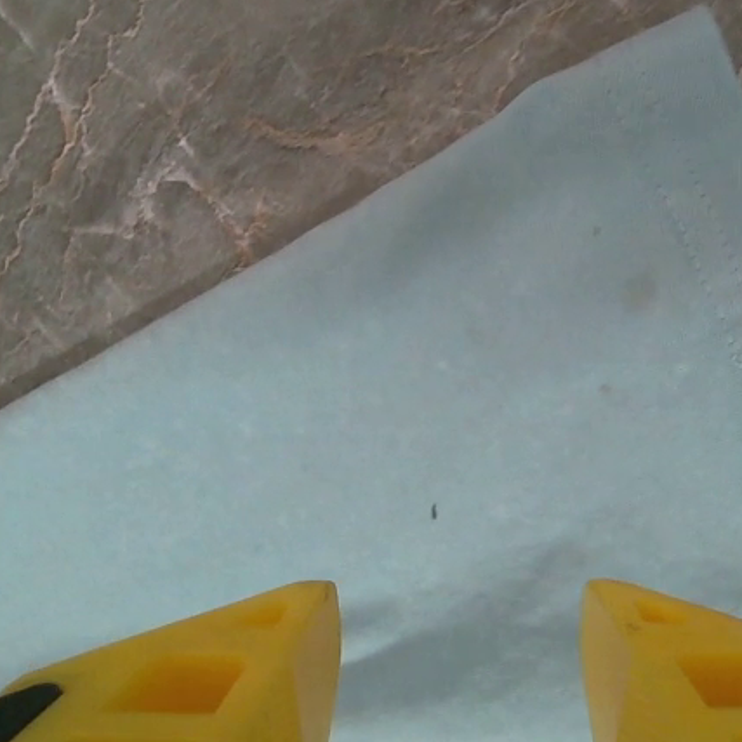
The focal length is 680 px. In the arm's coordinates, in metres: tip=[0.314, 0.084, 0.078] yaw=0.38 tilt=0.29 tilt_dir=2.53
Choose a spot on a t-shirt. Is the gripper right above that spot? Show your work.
T-shirt: at (503, 379)
Spot straight below the gripper: (504, 453)
Offset right in the picture: about -0.001 m
Offset up in the picture: about 0.017 m
Picture right, in the arm's axes = (cos(yaw), sin(yaw)) = (cos(0.38), sin(0.38)) = (0.929, 0.371)
Picture up, in the arm's axes = (-sin(yaw), cos(yaw)) = (-0.371, 0.929)
Move = offset right * picture right + offset up * picture up = -0.001 * (0.929, 0.371) + 0.017 * (-0.371, 0.929) = (-0.007, 0.015) m
New position = tip + move = (0.314, 0.084) + (-0.007, 0.015) = (0.307, 0.099) m
Distance to move = sqrt((-0.007)^2 + 0.015^2) = 0.017 m
Lined up (within 0.02 m)? 0.017 < 0.02, so yes
